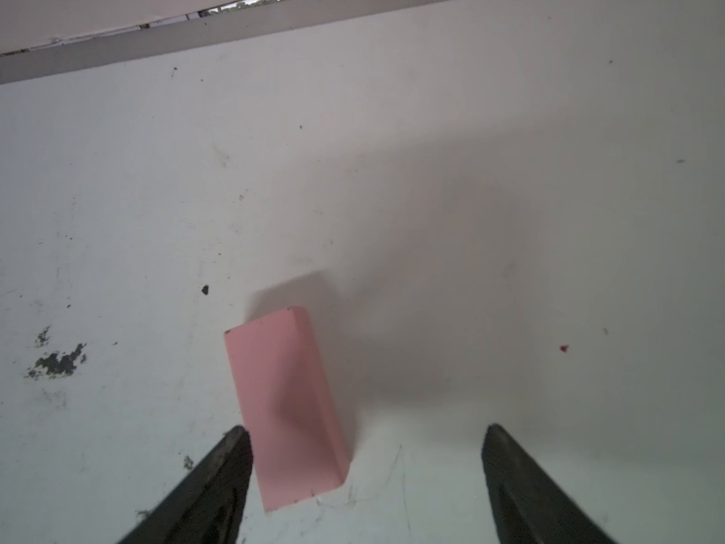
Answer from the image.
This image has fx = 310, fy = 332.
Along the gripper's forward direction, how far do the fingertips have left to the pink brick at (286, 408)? Approximately 14 millimetres.
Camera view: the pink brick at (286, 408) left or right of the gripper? Easy: left.
